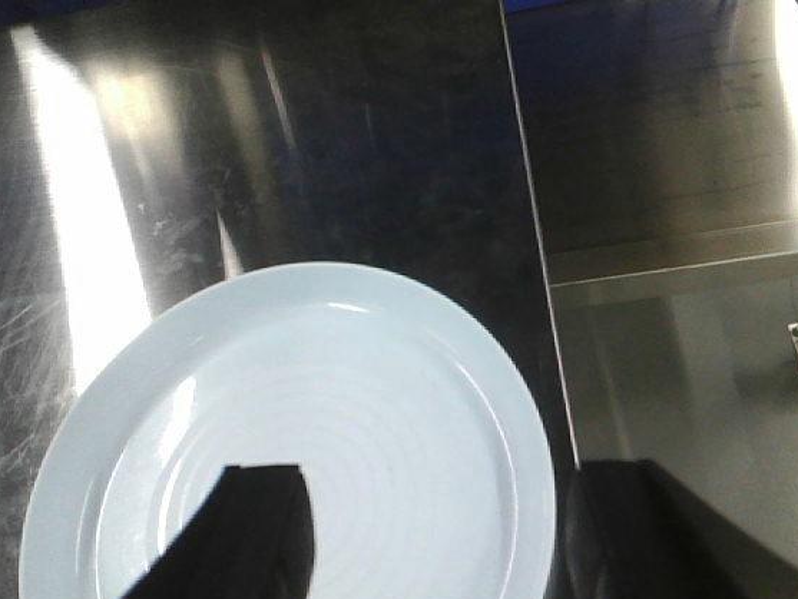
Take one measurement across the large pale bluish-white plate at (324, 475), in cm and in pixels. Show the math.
Physical span ≈ 18.2 cm
Opposite edges: (39, 475), (552, 475)
Span in the image = 552 - 39 = 513 px
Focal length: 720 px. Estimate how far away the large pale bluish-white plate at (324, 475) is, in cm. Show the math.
Depth = focal length × physical span / span in the image = 720 × 18.2 / 513 = 25.5 cm
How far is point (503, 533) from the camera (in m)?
0.239
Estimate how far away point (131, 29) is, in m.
0.414
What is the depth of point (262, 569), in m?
0.082
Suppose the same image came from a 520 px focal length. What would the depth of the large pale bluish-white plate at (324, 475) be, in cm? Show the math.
Depth = focal length × physical span / span in the image = 520 × 18.2 / 513 = 18.4 cm
